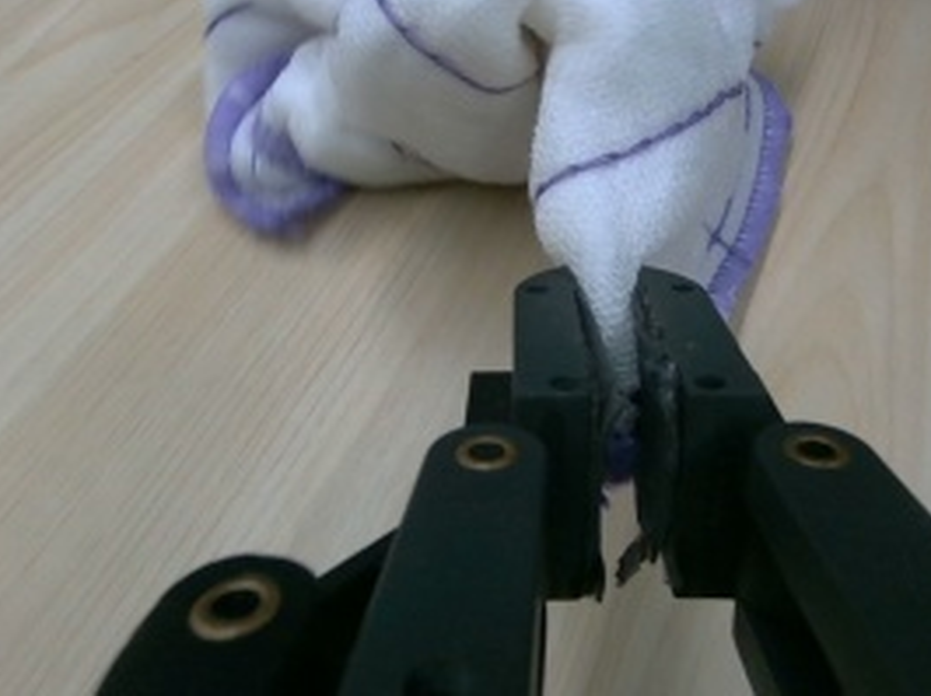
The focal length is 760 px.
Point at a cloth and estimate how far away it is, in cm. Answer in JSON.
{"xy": [498, 22], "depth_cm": 10.3}
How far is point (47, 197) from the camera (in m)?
0.16
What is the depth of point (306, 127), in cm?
15.0
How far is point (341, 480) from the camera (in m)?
0.13
